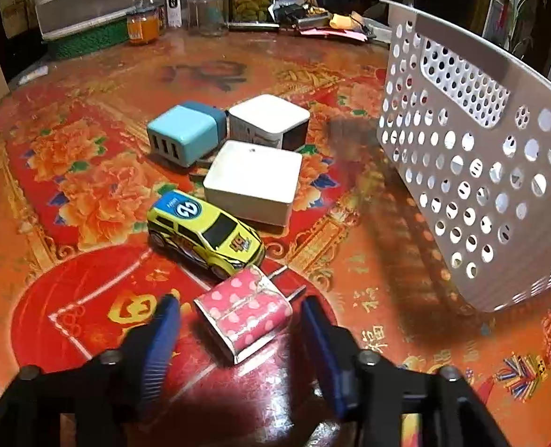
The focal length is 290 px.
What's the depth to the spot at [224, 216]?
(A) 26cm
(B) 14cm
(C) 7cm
B
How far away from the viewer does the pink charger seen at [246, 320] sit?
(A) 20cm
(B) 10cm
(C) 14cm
B
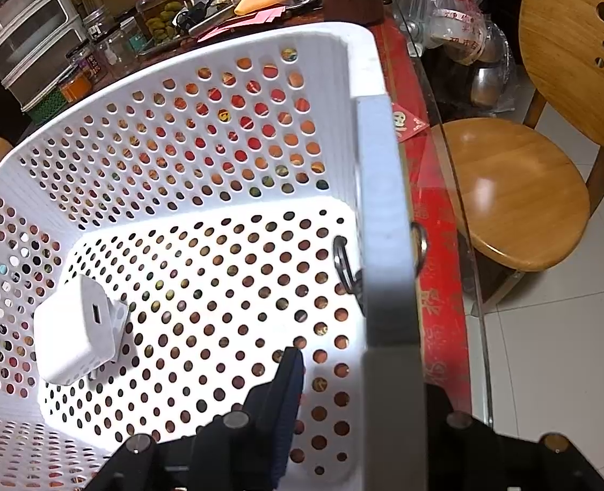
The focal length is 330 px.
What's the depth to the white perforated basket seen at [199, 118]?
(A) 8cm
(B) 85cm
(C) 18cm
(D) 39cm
C
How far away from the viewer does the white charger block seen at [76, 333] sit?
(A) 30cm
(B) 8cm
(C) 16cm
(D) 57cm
C
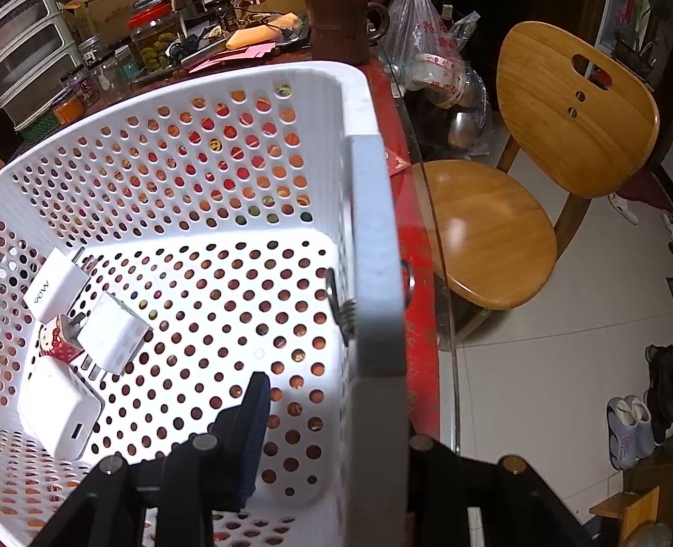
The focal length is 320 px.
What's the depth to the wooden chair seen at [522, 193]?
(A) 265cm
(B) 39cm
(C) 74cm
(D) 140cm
C
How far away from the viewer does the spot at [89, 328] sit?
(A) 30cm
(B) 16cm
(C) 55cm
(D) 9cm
B
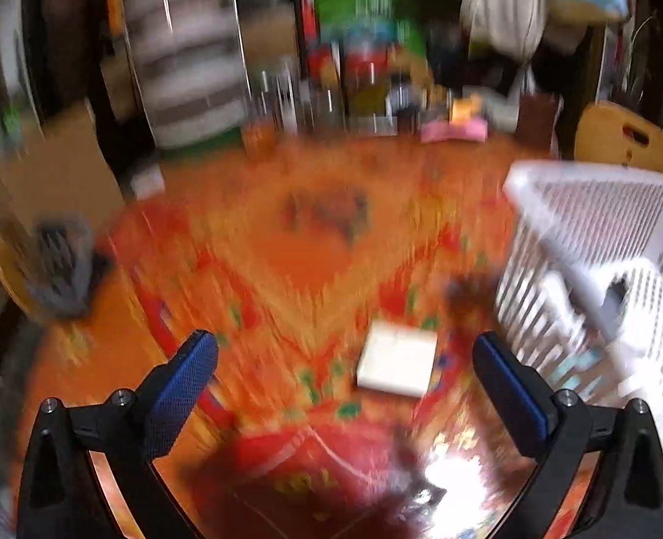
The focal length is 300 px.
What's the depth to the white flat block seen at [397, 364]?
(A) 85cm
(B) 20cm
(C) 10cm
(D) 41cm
B
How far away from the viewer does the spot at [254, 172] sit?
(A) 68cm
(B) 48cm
B
